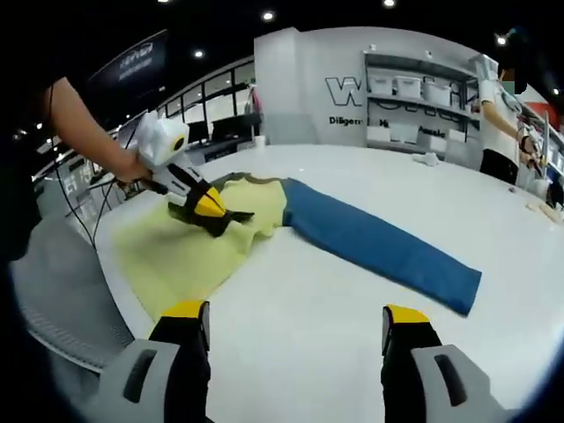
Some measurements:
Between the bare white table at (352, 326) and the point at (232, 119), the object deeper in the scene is the point at (232, 119).
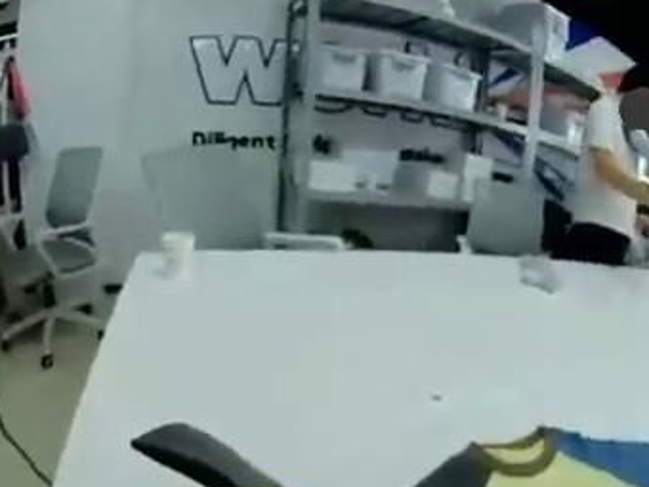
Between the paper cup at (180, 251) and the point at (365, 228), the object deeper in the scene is the point at (365, 228).
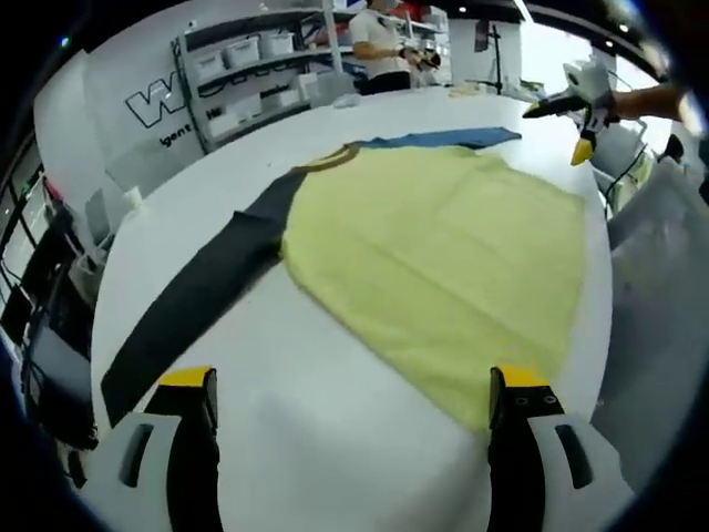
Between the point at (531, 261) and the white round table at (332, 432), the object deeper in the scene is the point at (531, 261).
